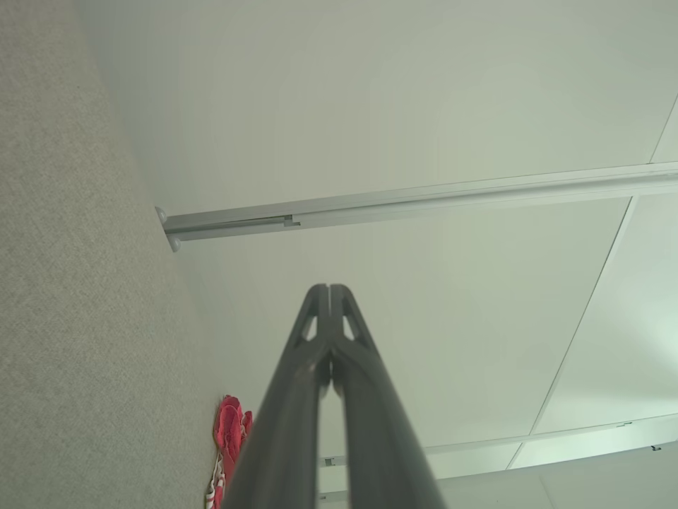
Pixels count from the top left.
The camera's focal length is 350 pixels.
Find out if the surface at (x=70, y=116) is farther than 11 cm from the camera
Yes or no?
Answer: Yes
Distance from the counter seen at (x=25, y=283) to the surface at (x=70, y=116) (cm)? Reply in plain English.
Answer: Just about 12.4 cm.
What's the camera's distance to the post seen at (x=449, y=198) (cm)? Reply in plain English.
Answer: Roughly 64.4 cm from the viewpoint.
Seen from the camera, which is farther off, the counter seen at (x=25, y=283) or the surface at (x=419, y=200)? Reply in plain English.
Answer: The surface at (x=419, y=200), I'd say.
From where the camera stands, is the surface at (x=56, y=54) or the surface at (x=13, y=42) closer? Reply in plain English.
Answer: The surface at (x=13, y=42).
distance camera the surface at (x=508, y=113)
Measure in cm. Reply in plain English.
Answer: It's 56.0 cm away.
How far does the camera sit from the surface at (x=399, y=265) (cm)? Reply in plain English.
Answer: About 71.0 cm from the camera.
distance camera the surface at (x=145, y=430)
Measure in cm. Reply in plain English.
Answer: Roughly 28.1 cm.
